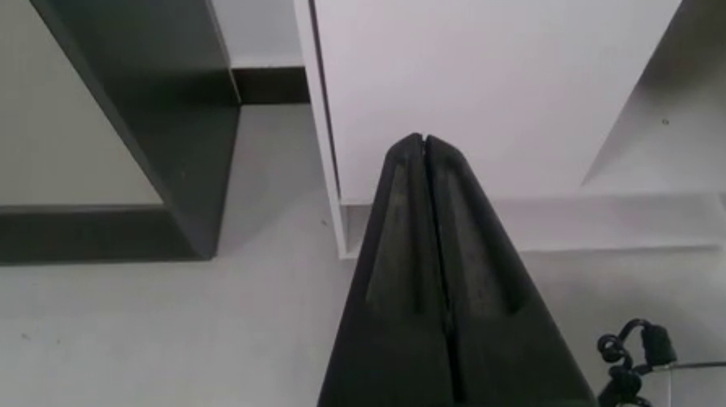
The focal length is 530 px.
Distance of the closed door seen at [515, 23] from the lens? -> ~394 millimetres
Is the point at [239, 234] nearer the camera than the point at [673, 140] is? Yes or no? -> No
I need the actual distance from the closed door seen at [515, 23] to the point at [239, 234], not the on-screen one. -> ~490 millimetres
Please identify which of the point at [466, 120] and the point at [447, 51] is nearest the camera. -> The point at [447, 51]
